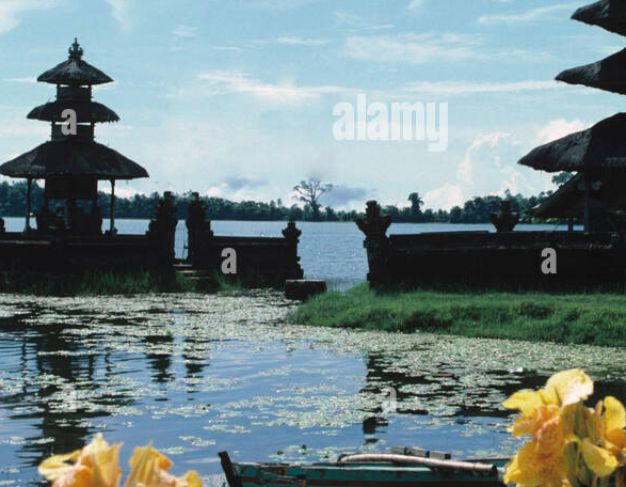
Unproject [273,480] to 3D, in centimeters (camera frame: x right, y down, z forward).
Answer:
(-39, 240, 1041)

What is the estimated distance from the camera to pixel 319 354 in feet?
82.3

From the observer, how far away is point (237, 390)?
799 inches

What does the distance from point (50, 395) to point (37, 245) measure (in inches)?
927

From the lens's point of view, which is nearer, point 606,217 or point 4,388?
point 4,388

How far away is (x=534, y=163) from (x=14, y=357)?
18986 millimetres

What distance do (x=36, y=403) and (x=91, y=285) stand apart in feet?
75.4

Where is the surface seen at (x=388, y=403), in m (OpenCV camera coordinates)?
(1.40, 2.89, 18.36)

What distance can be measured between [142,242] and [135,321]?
11.3 m

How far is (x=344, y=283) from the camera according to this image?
53.4m

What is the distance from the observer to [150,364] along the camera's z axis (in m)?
23.7

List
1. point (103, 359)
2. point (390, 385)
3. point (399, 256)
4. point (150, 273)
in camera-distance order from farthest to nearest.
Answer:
point (150, 273) > point (399, 256) > point (103, 359) > point (390, 385)

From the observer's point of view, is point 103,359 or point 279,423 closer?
point 279,423

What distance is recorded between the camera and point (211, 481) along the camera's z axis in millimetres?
13251

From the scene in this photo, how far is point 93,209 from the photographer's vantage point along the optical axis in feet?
159

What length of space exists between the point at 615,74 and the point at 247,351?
683 inches

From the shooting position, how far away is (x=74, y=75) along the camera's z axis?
47.7 m

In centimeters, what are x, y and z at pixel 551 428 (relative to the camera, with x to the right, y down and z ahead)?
(41, 32, 172)

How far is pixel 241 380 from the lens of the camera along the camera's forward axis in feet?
70.4

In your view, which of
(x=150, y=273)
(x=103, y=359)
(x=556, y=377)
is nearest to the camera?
(x=556, y=377)

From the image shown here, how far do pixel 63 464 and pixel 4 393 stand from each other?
1988 cm

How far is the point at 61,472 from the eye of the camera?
4.41ft

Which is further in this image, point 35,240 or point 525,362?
point 35,240
